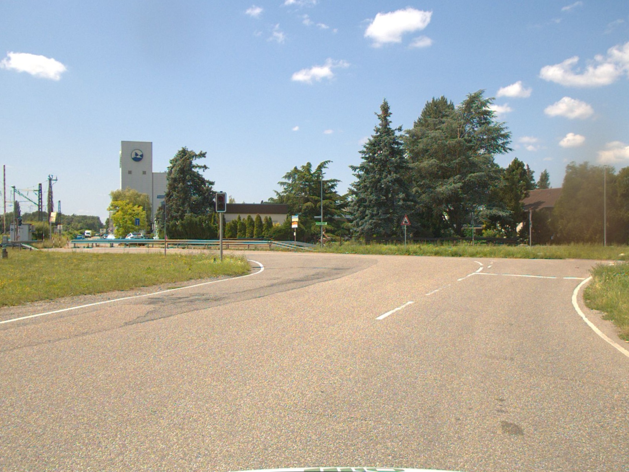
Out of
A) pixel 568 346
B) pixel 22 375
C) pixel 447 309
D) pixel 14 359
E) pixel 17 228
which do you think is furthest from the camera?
pixel 17 228

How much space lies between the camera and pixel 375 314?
11601mm

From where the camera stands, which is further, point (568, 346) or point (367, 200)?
point (367, 200)

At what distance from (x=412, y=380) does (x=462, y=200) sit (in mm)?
64910

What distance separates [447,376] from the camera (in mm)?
6778

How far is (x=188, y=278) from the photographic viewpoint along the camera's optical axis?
19.3 m

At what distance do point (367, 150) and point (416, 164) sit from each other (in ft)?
22.4

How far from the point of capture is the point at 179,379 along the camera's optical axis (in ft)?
21.1

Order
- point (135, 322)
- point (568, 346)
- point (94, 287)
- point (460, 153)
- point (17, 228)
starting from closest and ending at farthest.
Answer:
point (568, 346), point (135, 322), point (94, 287), point (17, 228), point (460, 153)

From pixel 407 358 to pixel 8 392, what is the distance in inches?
172

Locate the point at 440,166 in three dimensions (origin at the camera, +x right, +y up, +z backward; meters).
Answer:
(14.10, 7.44, -71.09)

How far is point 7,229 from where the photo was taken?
59391mm

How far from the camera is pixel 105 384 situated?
616 cm

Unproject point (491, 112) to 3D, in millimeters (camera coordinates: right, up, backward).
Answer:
(20256, 13393, -72107)

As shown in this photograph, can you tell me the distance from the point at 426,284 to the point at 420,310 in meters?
5.32

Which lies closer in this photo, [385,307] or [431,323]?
[431,323]

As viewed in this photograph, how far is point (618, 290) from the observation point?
13.5 m

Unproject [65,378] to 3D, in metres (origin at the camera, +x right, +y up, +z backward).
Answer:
(-2.46, -1.34, -6.30)

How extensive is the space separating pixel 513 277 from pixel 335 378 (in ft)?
48.4

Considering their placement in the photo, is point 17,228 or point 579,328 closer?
point 579,328

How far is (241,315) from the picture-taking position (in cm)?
1115

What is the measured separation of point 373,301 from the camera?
1354 cm

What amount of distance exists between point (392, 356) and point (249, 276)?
13097 millimetres
